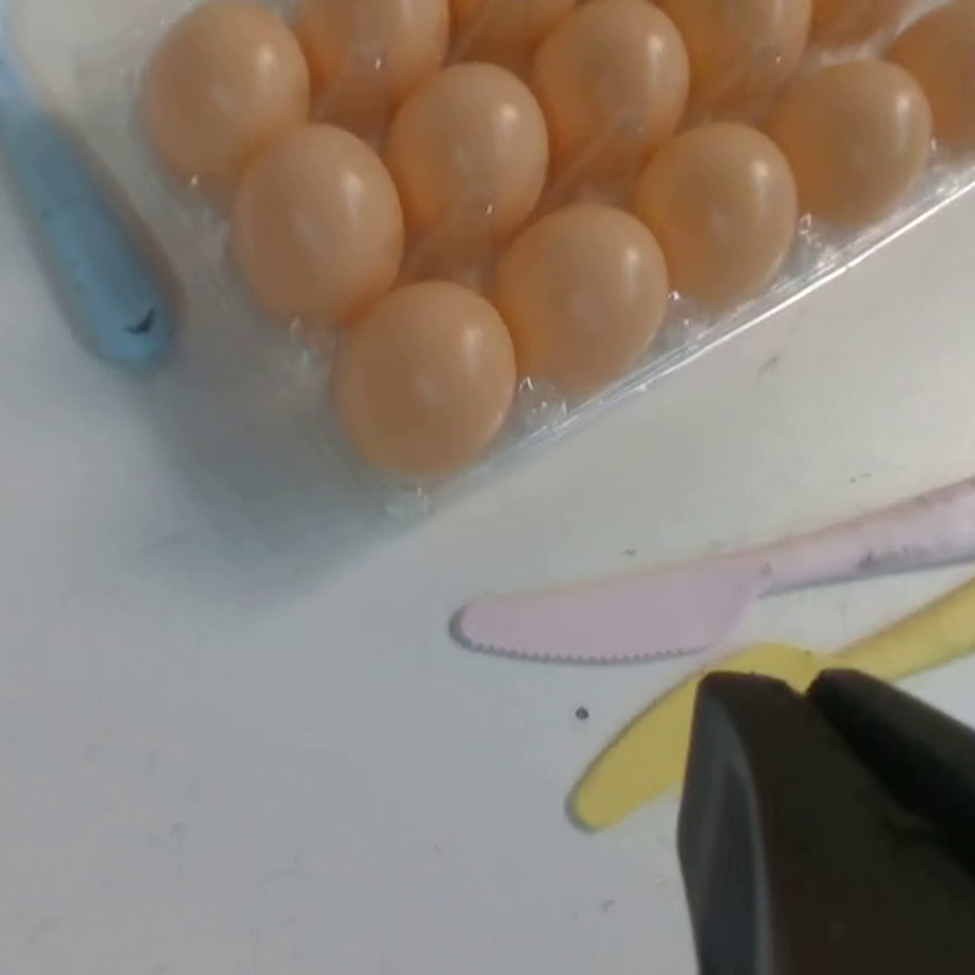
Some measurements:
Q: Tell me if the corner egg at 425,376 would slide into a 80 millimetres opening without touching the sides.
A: Yes.
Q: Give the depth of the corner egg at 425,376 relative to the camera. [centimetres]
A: 28.3 centimetres.
